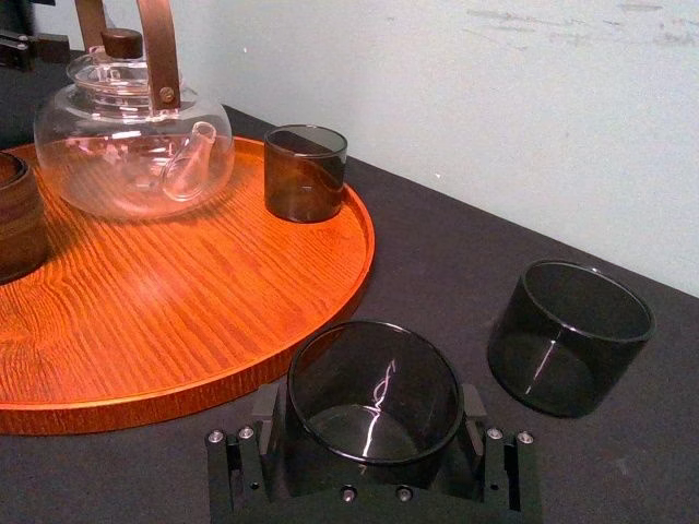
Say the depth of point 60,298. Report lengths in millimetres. Close to 251 millimetres.
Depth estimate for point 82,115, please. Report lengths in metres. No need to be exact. The depth is 0.29 metres.
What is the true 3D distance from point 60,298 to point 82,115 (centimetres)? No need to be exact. Somewhere around 13 centimetres.
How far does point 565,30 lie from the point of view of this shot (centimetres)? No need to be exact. The depth is 33 centimetres.
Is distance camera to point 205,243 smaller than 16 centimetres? no
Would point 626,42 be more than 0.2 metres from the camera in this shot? yes
